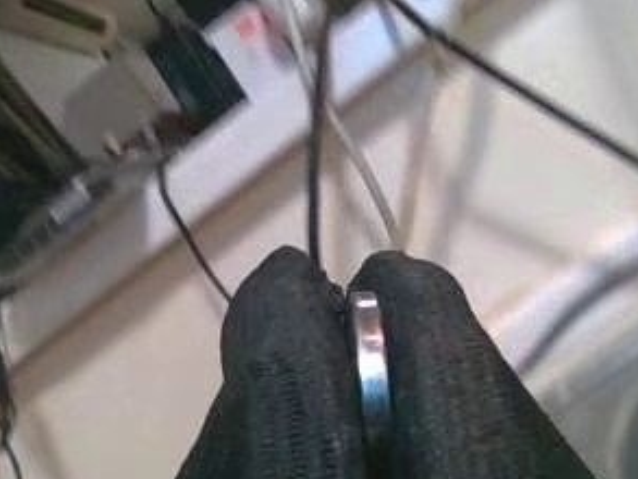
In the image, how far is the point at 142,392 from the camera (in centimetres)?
59.2

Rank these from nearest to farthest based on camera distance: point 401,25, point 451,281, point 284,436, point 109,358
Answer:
point 284,436 → point 451,281 → point 401,25 → point 109,358

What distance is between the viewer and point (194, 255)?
0.540 m

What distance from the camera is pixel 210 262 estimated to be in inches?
22.35

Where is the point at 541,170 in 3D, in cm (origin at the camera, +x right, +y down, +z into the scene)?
(13.8, -4.2, 54.8)

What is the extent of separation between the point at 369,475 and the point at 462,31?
49.7 cm

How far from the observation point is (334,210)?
22.08 inches

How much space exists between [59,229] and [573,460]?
484 mm

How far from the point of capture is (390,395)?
7.5 cm

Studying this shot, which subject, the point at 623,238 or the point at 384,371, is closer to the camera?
the point at 384,371

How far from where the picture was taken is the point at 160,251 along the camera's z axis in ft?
1.827

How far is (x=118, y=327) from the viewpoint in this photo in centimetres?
58.5

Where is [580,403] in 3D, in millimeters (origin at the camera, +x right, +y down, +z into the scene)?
(131, 83, 442)

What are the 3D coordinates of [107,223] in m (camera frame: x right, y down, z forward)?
(-0.135, -0.010, 0.553)

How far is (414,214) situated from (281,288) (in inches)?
18.81

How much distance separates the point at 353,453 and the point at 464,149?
19.63 inches

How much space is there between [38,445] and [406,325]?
58.9 centimetres

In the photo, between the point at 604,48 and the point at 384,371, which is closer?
the point at 384,371

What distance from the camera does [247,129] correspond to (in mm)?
533

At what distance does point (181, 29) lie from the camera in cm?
60.8

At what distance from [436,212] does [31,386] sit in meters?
0.306

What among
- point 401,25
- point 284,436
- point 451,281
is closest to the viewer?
point 284,436

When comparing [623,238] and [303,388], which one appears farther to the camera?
[623,238]
